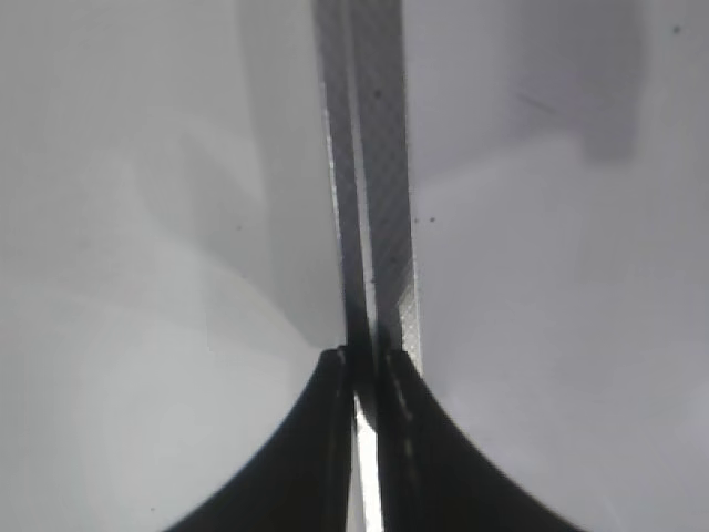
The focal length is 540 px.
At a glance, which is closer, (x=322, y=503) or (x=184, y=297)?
(x=322, y=503)

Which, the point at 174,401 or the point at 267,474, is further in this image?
the point at 174,401

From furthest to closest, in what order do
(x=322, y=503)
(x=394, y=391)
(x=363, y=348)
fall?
(x=363, y=348), (x=394, y=391), (x=322, y=503)

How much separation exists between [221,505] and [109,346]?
110 millimetres

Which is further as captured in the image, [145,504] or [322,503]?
[145,504]

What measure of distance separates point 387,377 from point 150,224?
83mm

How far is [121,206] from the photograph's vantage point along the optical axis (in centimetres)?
14.8

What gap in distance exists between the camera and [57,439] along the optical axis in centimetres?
17.0

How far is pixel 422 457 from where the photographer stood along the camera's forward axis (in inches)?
3.05

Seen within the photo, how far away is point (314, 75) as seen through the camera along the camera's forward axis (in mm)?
138

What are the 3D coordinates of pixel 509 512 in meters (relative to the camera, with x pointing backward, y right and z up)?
(-0.065, 0.018, -0.031)

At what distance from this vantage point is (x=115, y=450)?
171 millimetres

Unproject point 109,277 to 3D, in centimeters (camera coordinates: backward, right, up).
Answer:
(-15.4, -6.9, -0.8)

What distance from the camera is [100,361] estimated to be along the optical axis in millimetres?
162

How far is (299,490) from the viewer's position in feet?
0.23

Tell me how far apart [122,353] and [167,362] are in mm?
13

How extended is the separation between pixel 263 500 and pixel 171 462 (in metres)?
0.12

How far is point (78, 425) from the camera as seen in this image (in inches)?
6.63

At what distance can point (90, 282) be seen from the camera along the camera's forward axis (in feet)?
0.51

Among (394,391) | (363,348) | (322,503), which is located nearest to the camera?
(322,503)

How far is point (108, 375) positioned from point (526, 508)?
0.443 feet

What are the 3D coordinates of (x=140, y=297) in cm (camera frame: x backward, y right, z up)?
(-15.6, -6.1, -1.4)
